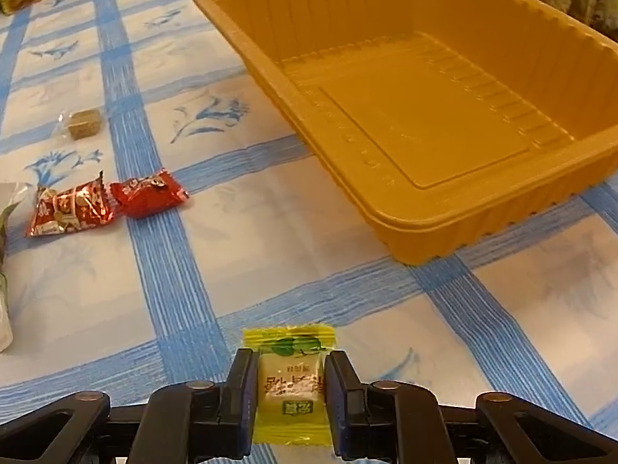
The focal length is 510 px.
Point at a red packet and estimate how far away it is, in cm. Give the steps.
Location: (150, 195)
Edge pixels: (117, 203), (181, 185)
Size in the image = √((181 − 117)² + (203 − 185)²) = 66 px
Physical size ≈ 3.7 cm
Distance from the camera = focal length × physical size / size in the image = 510 × 3.7 / 66 = 28.6 cm
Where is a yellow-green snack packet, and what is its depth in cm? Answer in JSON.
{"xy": [290, 416], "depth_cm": 12.2}
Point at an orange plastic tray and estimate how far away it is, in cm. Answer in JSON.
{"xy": [459, 106], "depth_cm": 32.1}
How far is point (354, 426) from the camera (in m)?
0.091
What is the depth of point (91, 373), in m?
0.205
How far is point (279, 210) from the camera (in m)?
0.265
